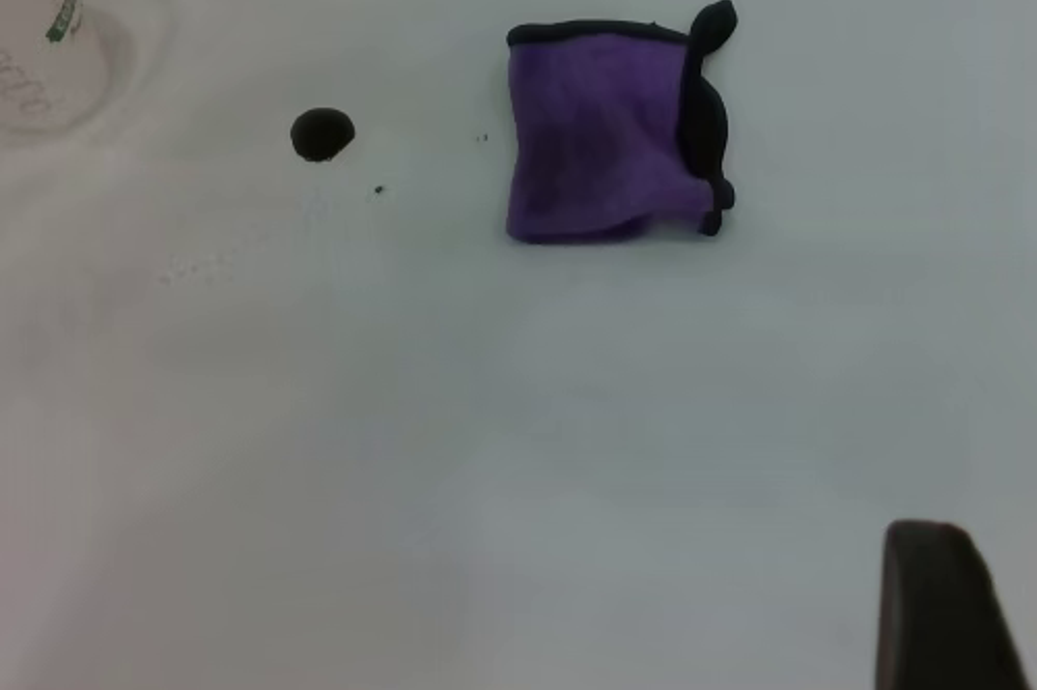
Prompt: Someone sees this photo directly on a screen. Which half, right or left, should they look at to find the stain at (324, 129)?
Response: left

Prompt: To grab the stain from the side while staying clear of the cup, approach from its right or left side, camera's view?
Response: right

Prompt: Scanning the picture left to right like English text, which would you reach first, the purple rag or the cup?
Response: the cup

